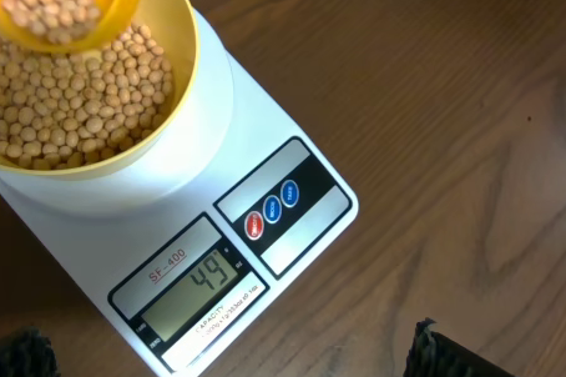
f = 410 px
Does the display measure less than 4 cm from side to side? yep
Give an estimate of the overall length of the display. around 5.2 cm
